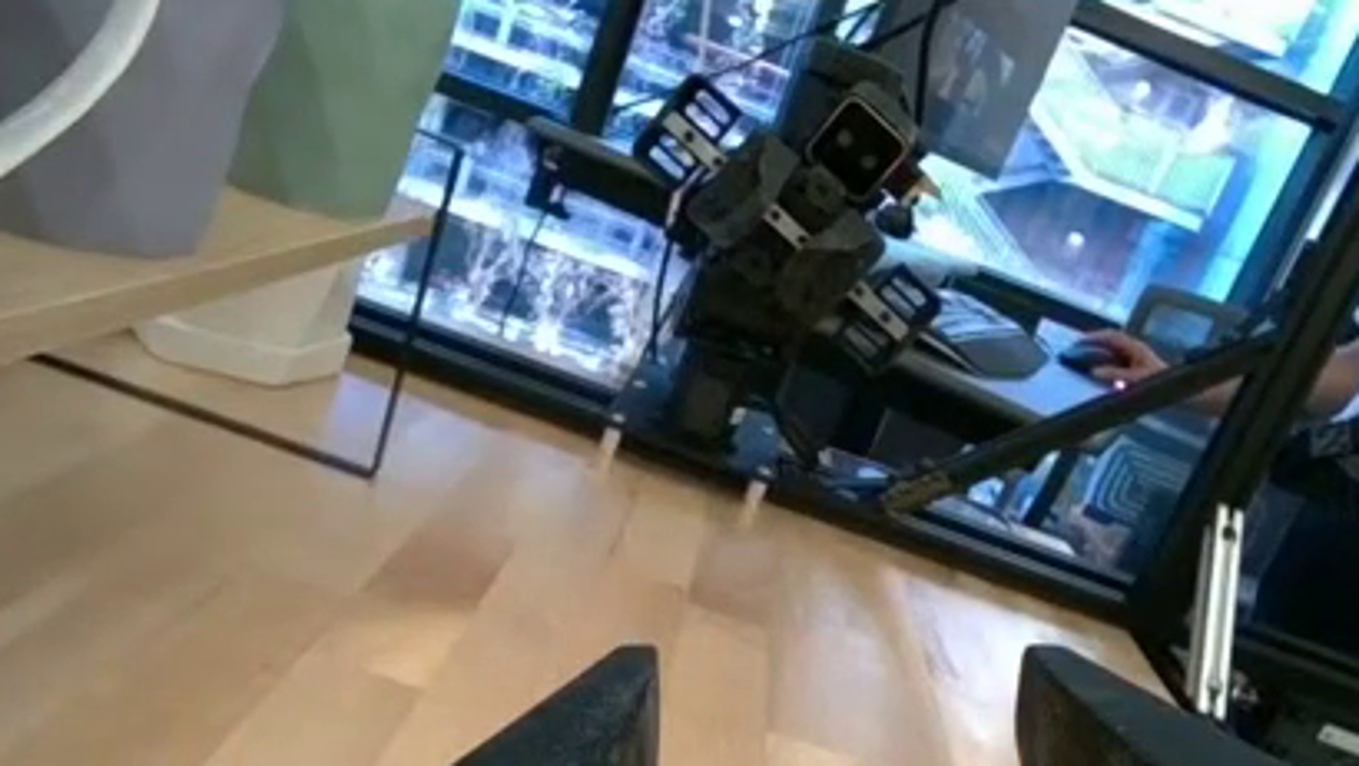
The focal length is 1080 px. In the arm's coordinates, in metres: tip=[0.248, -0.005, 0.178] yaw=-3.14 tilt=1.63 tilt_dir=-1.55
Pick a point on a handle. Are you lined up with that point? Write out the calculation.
Handle: pixel (1, 150)
Where the gripper would land if lowered vertically: below the picture
Error right in the picture ≈ -0.175 m
Error up in the picture ≈ 0.136 m
Picture right, in the arm's axes = (cos(yaw), sin(yaw)) = (cos(-3.14), sin(-3.14)) = (-1.000, -0.002)
Picture up, in the arm's axes = (-sin(yaw), cos(yaw)) = (0.002, -1.000)
Move = error right * picture right + error up * picture up = -0.175 * (-1.000, -0.002) + 0.136 * (0.002, -1.000) = (0.175, -0.136) m
Target = tip + move = (0.248, -0.005) + (0.175, -0.136) = (0.423, -0.141) m
Length of the move = sqrt(0.175^2 + (-0.136)^2) = 0.222 m
Lined up (within 0.02 m)? 0.222 >= 0.02, so no
